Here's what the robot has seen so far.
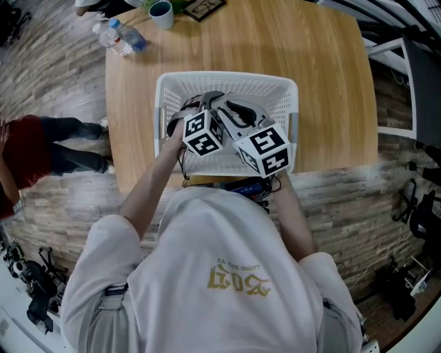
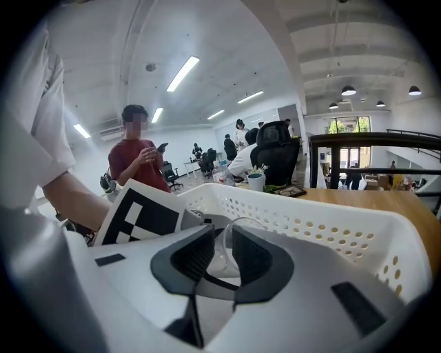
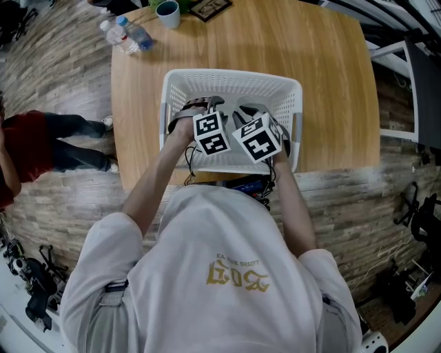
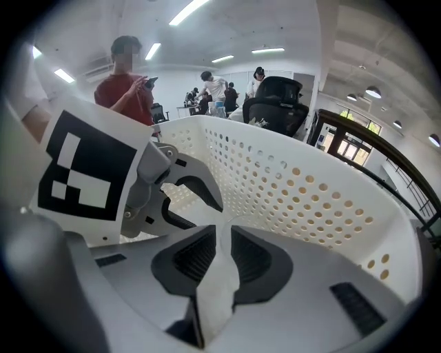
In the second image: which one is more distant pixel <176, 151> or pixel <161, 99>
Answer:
Pixel <176, 151>
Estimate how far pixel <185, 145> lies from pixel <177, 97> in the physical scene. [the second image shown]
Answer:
2.38 m
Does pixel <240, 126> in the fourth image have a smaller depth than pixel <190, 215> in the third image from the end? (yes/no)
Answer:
No
